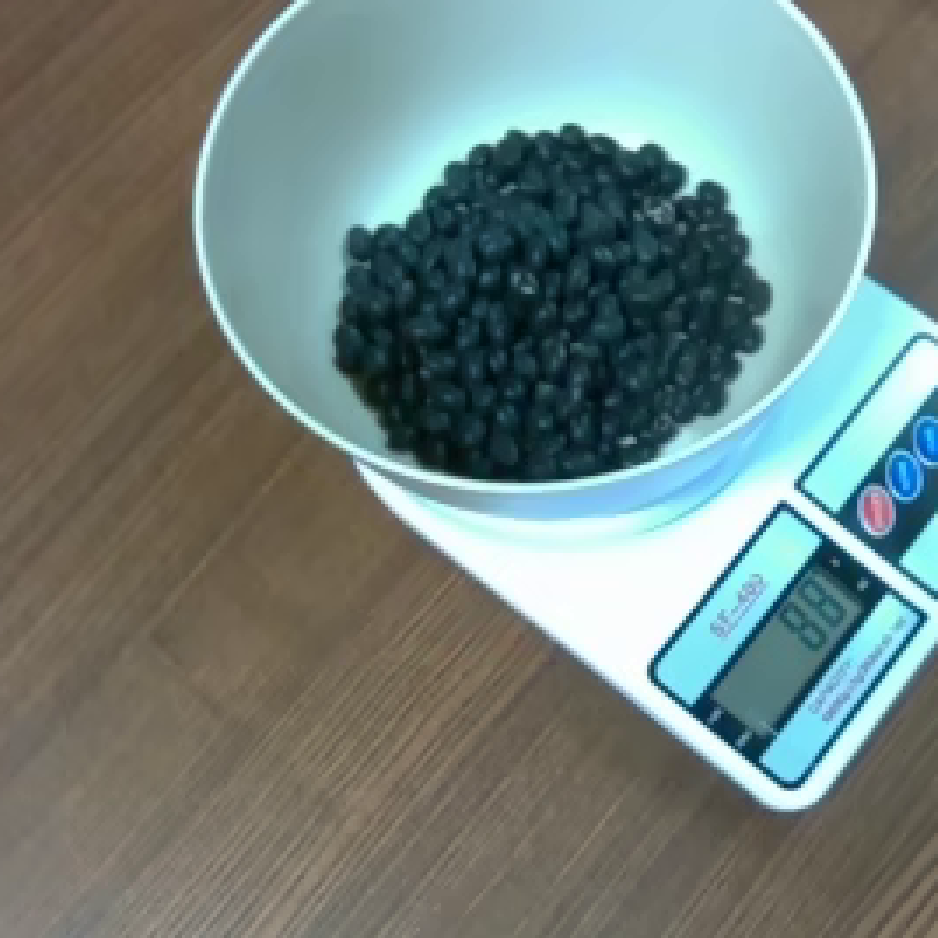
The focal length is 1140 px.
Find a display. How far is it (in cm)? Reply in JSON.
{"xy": [785, 656], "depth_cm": 33.2}
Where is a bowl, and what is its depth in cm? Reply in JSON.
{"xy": [390, 78], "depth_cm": 32.5}
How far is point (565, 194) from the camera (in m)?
0.33
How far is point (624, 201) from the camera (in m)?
0.34
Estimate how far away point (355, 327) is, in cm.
33.0
